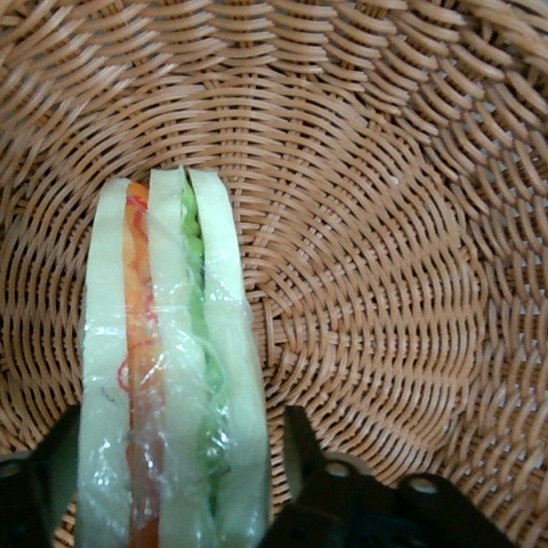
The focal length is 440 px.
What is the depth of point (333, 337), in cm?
18.9
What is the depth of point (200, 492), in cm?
11.0
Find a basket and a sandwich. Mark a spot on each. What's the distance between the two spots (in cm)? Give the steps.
Basket: pixel (403, 285), depth ≈ 18.6 cm
Sandwich: pixel (164, 378), depth ≈ 11.9 cm
Offset in the image plane ≈ 9.5 cm
Depth offset = 18.6 − 11.9 = 6.7 cm
Distance = √(offset in the image plane² + depth offset²) = √(9.5² + 6.7²) = 11.6 cm
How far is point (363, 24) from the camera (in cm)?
15.2
